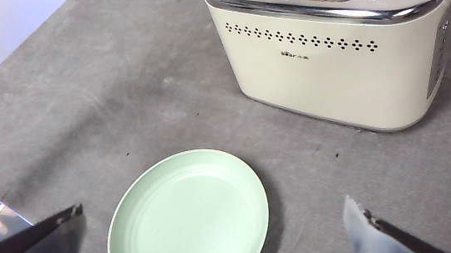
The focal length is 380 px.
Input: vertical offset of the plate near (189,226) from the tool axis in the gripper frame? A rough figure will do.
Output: Move the gripper 19 centimeters down.
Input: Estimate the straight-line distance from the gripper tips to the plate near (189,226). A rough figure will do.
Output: Around 33 centimeters.
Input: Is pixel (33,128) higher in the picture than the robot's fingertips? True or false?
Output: True.
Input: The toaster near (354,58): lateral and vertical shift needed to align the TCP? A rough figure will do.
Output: Right by 13 centimeters, up by 1 centimeter.
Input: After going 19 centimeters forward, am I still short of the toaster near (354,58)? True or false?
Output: True.
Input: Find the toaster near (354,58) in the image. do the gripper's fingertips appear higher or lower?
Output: The gripper's fingertips are lower in the image.
